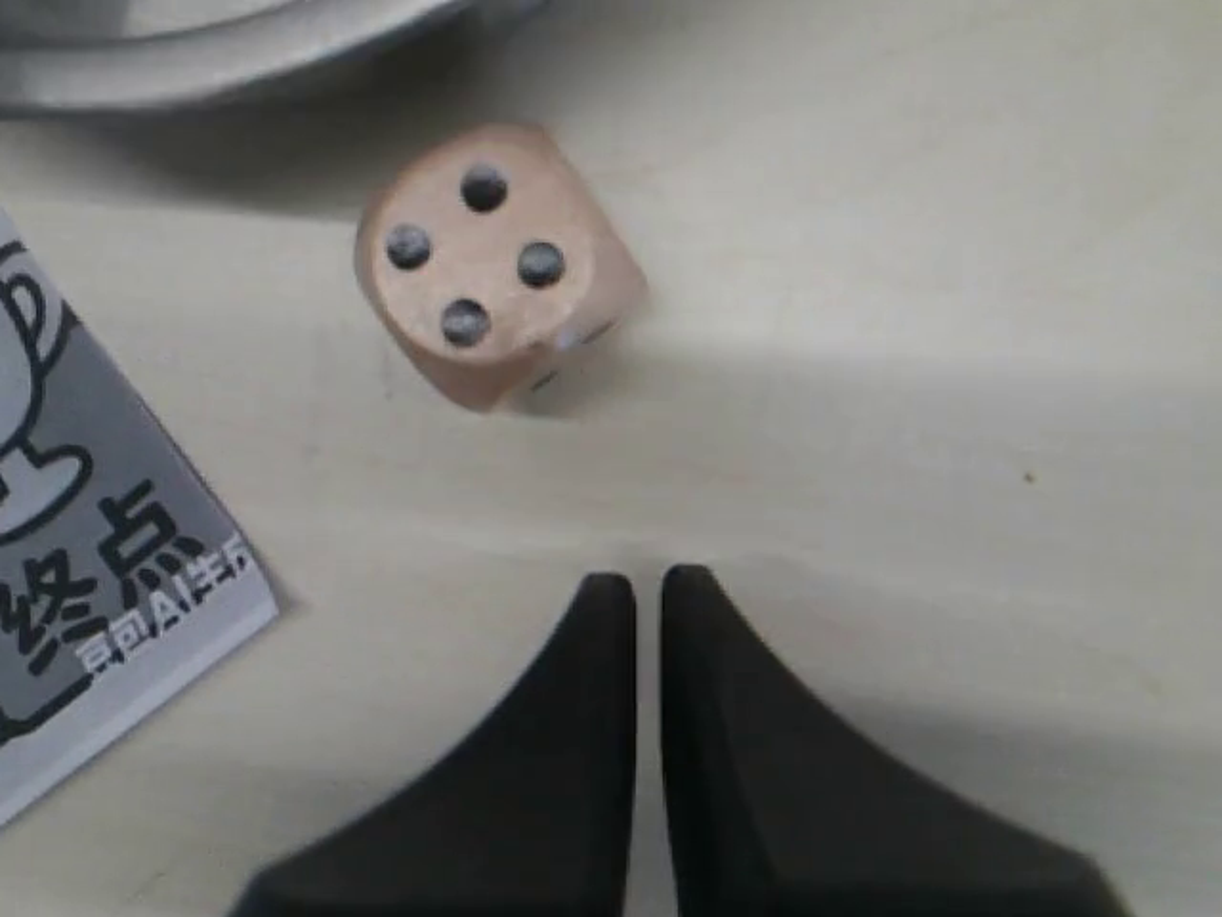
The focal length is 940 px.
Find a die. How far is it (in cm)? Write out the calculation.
Location: (493, 266)
Edges: (420, 157), (560, 366)
Size in the image = √((560 - 420)² + (366 - 157)²) = 252 px
Real size ≈ 3.0 cm
Depth = focal length × real size / size in the image = 940 × 3.0 / 252 = 11.2 cm
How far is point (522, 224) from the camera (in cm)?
11.2
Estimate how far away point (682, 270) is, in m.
0.14
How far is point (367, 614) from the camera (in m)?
0.14
